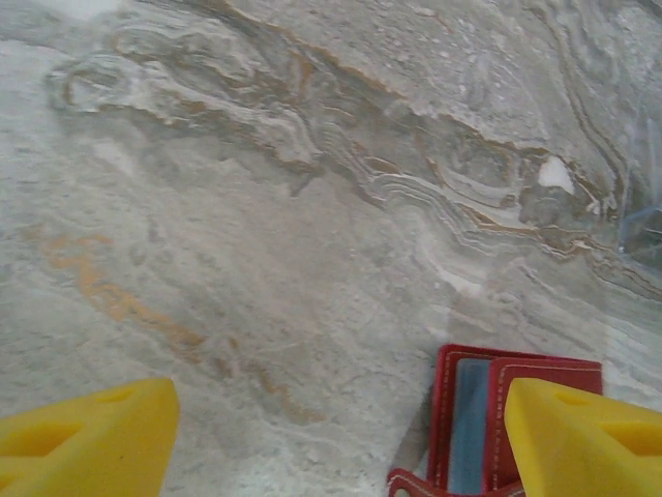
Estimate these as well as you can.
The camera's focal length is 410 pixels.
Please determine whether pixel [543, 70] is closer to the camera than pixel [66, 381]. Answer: No.
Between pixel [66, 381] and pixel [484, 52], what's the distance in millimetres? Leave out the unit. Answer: 231
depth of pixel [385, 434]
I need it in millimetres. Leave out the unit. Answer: 163
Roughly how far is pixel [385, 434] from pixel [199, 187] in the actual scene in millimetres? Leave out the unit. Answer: 122
